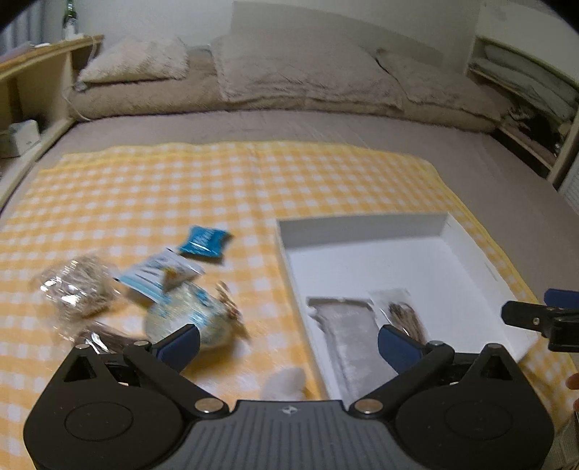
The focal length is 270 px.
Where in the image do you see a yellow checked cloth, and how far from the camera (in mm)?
[180,188], 441 mm

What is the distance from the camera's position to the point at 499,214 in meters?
0.554

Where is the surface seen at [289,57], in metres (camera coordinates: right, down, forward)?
(0.003, -0.739, 0.758)

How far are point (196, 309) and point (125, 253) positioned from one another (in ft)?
0.577

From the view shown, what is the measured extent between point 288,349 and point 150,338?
0.139 metres

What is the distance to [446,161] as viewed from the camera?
0.711m

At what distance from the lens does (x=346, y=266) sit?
0.361 meters

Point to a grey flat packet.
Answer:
[344,325]

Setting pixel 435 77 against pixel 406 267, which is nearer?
pixel 406 267

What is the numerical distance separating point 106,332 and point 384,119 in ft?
3.437

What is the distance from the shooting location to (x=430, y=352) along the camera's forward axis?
0.086 metres

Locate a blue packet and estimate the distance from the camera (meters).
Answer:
[204,241], 0.345 meters

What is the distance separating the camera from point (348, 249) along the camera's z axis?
0.383m

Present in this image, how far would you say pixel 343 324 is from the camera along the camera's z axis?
0.899 ft

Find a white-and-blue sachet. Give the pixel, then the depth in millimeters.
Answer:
(159, 274), 275 millimeters

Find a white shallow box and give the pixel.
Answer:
(470,249)

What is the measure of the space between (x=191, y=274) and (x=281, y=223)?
129 mm

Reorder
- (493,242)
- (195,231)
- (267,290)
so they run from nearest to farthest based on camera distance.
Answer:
(267,290) → (195,231) → (493,242)

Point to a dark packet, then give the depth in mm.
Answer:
(105,336), 215 mm

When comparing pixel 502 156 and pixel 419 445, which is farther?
pixel 502 156

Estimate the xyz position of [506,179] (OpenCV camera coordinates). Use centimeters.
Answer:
(80.5, -31.3, 72.2)

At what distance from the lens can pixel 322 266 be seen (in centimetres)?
35.6

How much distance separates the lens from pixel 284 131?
65.4 centimetres
